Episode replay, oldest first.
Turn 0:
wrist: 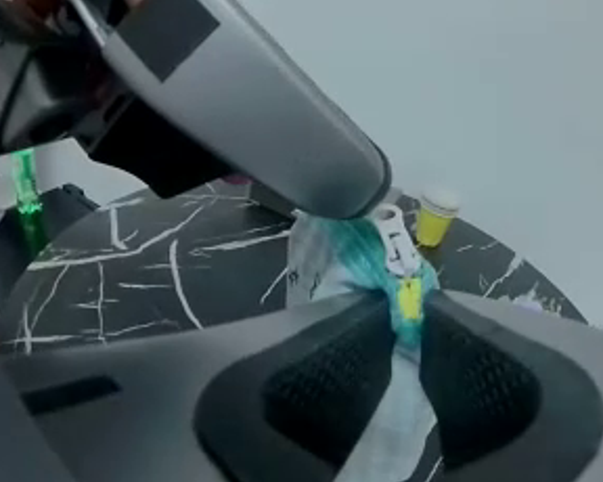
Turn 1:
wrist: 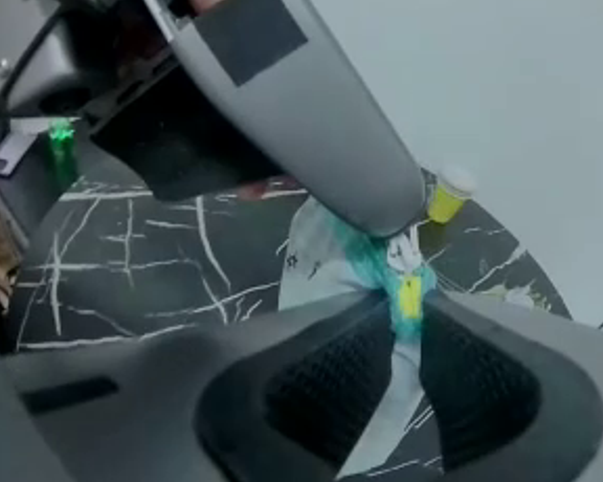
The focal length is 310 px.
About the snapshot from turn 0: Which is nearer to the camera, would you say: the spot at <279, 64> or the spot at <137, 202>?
The spot at <279, 64>.
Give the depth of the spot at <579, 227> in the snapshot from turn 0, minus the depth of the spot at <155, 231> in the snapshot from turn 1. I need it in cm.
19.1 cm.
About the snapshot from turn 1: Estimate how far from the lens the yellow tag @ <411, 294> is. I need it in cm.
10.8 cm.
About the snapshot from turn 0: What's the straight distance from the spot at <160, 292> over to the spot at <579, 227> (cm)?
87.9 cm.
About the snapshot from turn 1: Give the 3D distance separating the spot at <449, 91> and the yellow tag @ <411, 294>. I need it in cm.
63.6 cm.
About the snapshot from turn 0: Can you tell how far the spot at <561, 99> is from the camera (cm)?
47.5 cm.
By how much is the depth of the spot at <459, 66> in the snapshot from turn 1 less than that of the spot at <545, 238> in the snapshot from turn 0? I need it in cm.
12.5 cm.
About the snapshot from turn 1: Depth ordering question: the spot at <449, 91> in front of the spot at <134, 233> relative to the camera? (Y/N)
N.
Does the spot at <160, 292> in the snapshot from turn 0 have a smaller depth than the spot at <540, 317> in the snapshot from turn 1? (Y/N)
N.
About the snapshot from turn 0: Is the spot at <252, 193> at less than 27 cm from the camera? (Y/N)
N.
